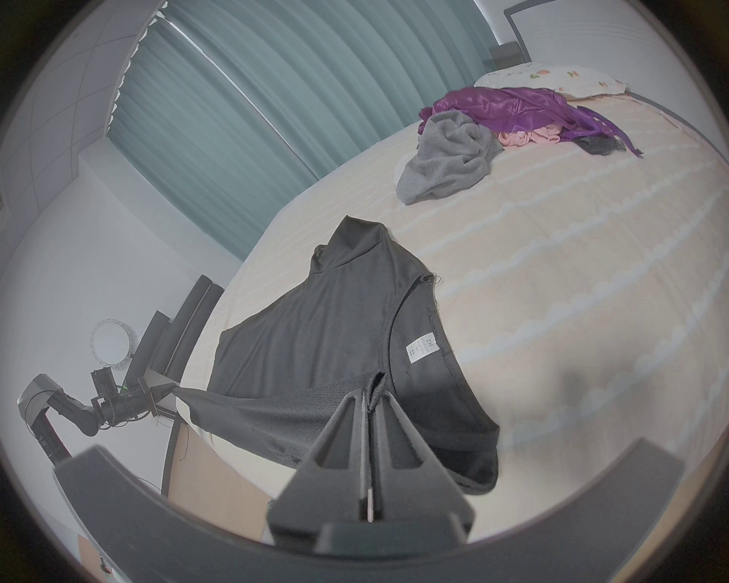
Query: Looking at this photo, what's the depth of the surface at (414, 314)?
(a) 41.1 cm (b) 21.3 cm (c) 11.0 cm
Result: b
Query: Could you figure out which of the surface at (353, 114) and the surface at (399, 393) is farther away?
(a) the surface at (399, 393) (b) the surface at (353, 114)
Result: b
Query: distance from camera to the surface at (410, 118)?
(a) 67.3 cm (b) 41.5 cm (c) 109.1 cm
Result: c
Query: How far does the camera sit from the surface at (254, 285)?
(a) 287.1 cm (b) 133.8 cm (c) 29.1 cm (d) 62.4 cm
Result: d
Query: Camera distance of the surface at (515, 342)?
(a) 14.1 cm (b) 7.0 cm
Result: a
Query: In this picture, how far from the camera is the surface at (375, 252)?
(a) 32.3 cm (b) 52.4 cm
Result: a
